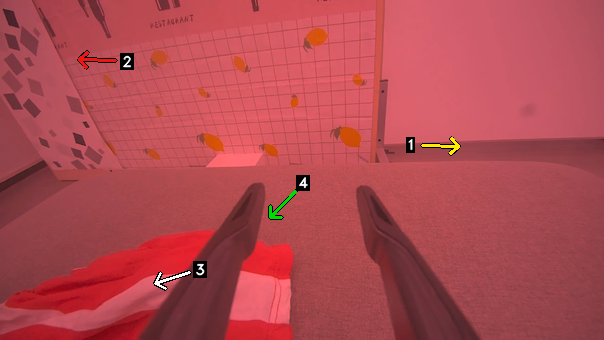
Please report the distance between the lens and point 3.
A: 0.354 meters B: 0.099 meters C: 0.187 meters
C
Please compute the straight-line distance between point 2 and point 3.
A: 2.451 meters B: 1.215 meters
B
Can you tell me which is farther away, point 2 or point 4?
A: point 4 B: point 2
B
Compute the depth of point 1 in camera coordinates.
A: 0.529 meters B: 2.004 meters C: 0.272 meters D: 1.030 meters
D
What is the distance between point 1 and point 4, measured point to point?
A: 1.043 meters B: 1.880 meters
A
